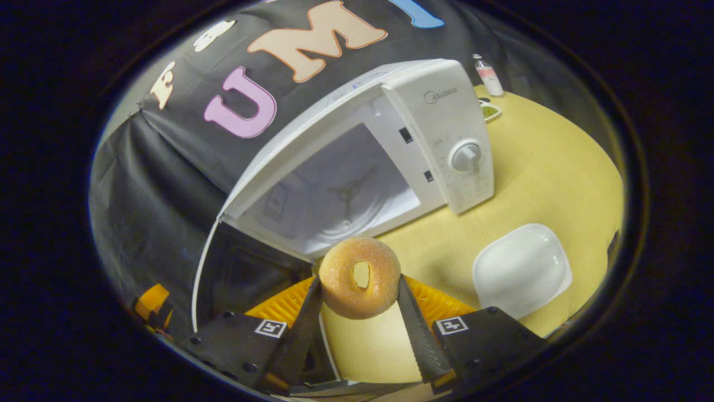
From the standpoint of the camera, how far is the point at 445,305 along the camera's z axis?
0.275 ft

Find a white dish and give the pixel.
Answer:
[521, 271]

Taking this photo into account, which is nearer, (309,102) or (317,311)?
(317,311)

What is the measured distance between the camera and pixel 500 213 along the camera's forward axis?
232 mm

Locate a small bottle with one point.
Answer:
[488, 76]

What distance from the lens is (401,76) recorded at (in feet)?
0.399

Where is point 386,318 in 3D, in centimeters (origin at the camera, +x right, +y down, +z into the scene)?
(5.1, 22.0, 24.8)

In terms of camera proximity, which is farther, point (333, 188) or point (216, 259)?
point (333, 188)

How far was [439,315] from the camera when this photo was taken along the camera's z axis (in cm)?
7.5

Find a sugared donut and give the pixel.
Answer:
[360, 285]

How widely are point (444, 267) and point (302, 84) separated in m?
0.664

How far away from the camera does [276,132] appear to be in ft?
1.843

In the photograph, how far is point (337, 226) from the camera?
376 millimetres

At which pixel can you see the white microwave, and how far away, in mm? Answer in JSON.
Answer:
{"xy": [390, 139], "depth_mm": 185}

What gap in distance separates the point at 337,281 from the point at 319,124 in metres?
0.162

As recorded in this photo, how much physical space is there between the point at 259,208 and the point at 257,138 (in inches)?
16.84

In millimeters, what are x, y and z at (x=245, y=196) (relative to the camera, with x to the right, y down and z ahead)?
(-158, -14, 218)

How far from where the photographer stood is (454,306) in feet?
0.264

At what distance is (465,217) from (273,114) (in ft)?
2.160

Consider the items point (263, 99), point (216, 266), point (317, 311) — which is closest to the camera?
point (317, 311)

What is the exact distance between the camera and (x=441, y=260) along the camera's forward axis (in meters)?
0.259
